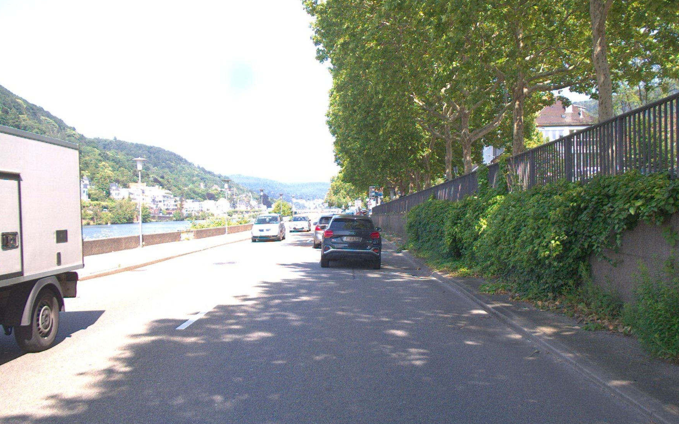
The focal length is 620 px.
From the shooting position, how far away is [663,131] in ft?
23.8

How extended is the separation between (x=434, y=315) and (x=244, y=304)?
331 cm

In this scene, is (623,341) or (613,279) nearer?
(623,341)

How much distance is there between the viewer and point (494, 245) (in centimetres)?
1291

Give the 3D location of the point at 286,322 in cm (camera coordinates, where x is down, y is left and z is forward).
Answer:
(154, 76, 911)

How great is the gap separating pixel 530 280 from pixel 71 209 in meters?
7.11

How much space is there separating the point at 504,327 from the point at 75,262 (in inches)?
229

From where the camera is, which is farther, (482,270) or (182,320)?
(482,270)

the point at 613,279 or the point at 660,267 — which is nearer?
the point at 660,267

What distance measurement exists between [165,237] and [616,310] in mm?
28620

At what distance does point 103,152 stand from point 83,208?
3.73 ft

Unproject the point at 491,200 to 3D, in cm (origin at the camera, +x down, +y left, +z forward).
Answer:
(-25, -351, 1428)

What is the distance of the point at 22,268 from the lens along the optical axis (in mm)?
6637

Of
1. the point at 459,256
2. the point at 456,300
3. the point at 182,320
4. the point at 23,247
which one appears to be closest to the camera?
the point at 23,247

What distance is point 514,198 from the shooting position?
11997 mm

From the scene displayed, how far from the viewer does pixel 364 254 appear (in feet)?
57.9

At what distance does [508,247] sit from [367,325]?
12.6 ft

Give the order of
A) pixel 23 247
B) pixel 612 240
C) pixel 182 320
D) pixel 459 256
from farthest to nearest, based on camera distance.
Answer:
pixel 459 256 → pixel 182 320 → pixel 612 240 → pixel 23 247

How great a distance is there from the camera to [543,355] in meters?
6.74

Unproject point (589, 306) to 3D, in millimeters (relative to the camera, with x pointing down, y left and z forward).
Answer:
(1286, -3545, 8751)

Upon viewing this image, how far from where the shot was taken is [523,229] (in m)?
10.7

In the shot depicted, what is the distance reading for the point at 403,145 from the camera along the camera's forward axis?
4673 cm

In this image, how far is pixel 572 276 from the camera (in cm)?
926
